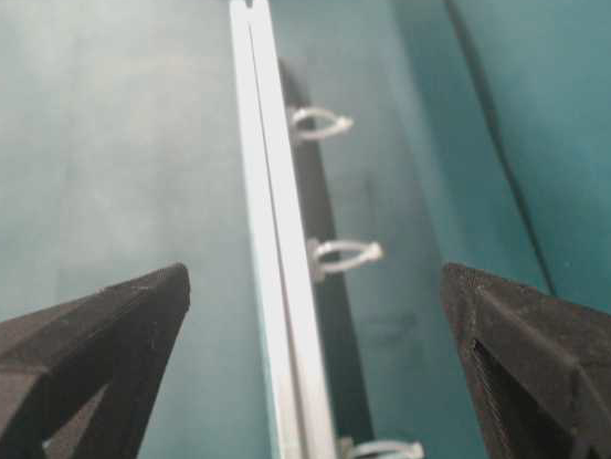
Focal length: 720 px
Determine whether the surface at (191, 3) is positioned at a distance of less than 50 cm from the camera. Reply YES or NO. NO.
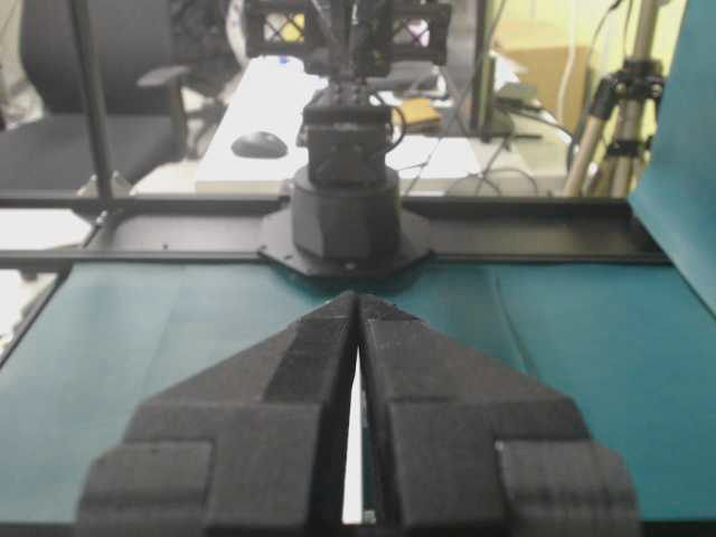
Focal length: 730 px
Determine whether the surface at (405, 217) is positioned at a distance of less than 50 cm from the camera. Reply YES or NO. NO.
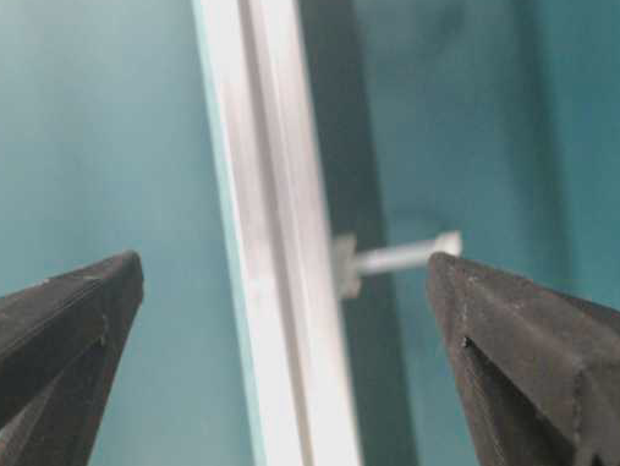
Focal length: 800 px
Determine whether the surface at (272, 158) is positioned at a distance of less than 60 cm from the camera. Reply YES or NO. YES.
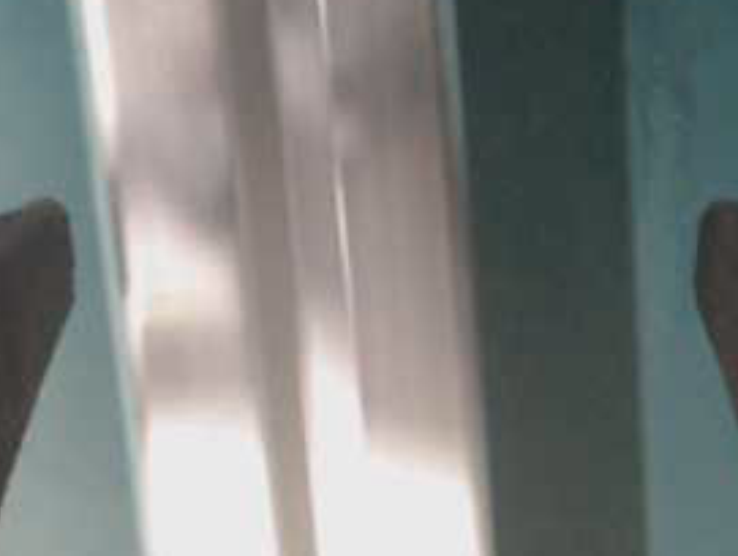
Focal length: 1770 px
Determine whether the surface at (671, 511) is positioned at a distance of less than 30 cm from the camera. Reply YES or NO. YES.
